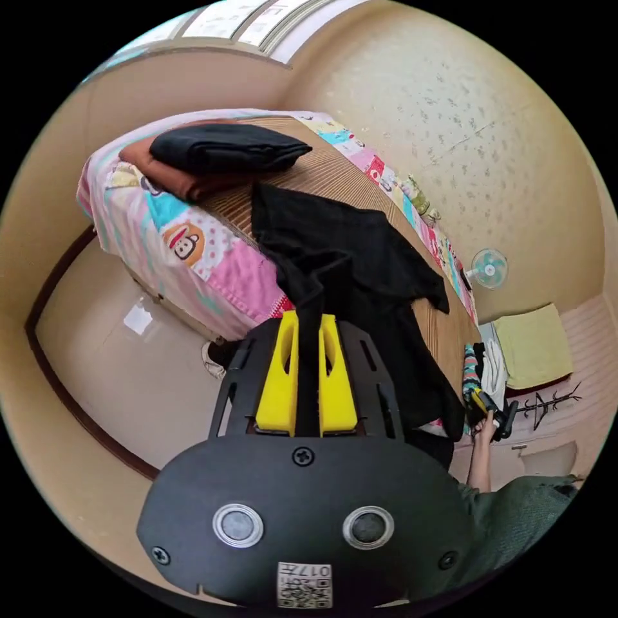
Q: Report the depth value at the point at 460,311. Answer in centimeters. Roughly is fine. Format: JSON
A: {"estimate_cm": 116}
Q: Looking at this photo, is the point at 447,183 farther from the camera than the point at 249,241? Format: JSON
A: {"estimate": true}
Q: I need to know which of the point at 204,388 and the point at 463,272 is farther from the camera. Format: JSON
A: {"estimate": "point at 463,272"}
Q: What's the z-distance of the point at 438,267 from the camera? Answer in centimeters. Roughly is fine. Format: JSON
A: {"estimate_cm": 113}
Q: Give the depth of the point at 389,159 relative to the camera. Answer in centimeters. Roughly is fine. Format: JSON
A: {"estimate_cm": 134}
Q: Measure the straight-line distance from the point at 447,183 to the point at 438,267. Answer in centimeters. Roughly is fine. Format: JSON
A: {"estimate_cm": 111}
